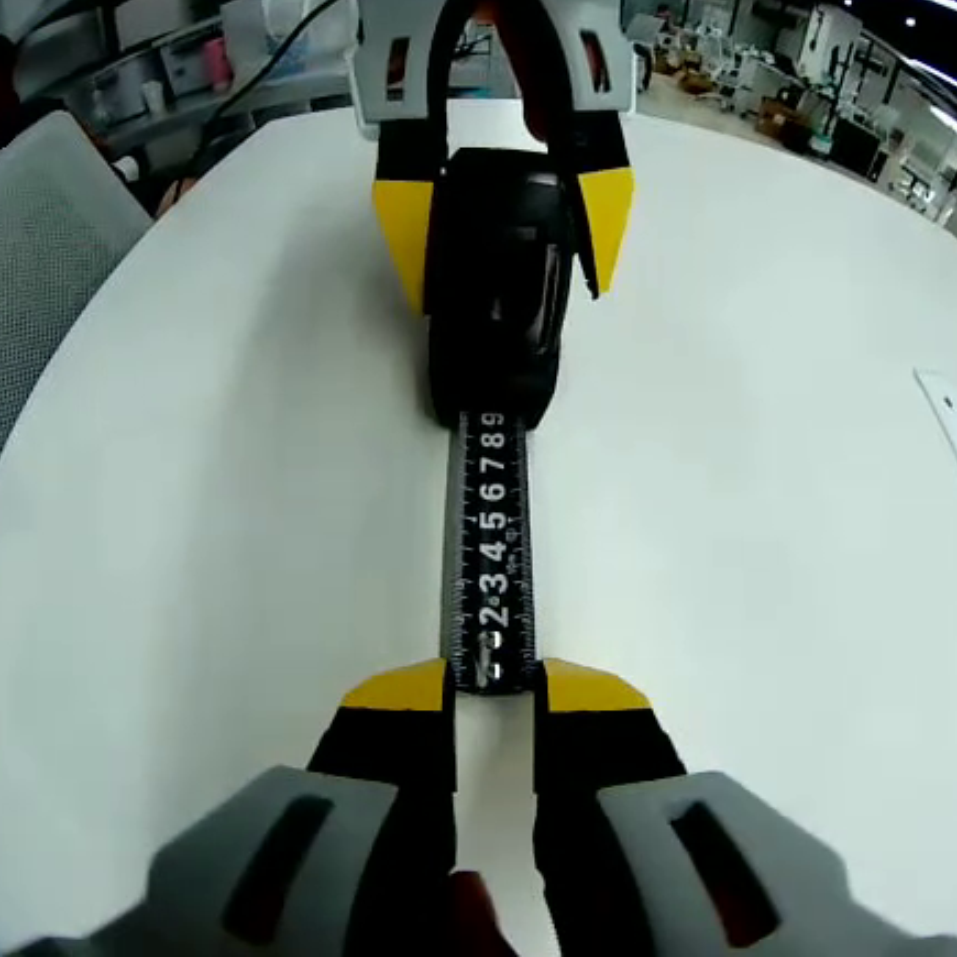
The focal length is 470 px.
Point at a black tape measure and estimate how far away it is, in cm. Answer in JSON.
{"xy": [491, 658], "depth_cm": 11.5}
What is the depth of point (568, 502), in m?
0.158
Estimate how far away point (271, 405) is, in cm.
17.5
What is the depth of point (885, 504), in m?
0.163
